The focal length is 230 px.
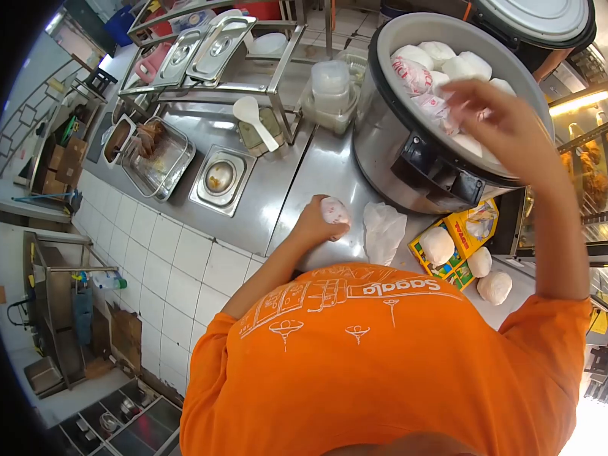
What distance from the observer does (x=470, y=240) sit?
473 mm

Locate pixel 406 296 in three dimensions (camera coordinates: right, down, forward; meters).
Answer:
(0.093, 0.064, 0.194)

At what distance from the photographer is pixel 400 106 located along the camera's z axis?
249mm

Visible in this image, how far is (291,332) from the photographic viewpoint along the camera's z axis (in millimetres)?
189

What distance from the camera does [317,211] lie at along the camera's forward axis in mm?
489

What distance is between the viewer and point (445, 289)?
0.632 feet

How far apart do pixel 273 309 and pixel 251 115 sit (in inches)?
19.01

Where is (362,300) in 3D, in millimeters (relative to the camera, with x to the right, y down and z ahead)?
(53, 68, 204)

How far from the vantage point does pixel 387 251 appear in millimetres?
514

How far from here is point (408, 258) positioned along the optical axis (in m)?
0.541

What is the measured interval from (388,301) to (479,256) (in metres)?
0.442

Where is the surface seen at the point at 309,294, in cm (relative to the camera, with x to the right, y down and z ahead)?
(0.5, 6.5, 22.3)

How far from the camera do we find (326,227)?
0.478 m

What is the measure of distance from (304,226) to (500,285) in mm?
510

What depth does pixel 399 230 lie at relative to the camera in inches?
20.21
